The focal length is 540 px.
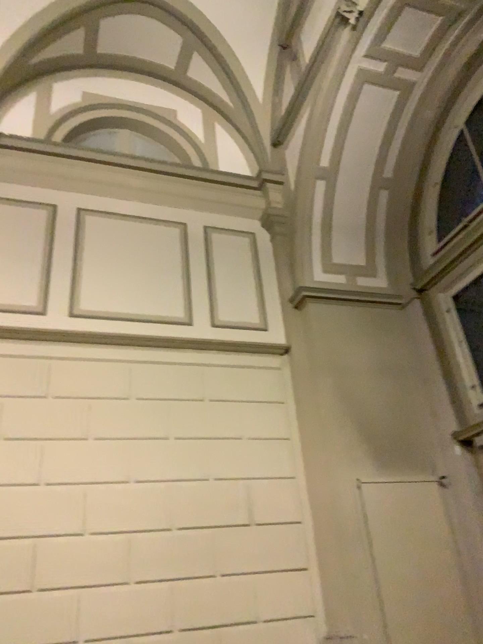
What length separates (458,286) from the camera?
4910 mm

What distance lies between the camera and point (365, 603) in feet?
13.4

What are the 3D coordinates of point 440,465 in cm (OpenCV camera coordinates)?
(174, 131, 470)

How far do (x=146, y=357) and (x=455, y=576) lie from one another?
122 inches

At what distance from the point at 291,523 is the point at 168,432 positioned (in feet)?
4.15

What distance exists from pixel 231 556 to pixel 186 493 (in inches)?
23.1

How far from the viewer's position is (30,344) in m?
4.49

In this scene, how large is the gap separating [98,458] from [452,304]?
3.41 meters

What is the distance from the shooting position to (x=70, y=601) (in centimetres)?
369

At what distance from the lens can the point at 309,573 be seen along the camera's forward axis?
4270mm

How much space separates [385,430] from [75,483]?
2.64 m

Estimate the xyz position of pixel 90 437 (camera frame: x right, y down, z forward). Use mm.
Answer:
(-1193, 974, 4285)

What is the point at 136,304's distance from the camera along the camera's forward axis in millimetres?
4977

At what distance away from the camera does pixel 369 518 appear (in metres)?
4.28

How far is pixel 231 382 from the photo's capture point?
194 inches

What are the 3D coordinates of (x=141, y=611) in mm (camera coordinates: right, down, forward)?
(-701, 2085, 3791)

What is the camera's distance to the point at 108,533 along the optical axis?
3977mm

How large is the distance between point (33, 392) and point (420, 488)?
327 cm
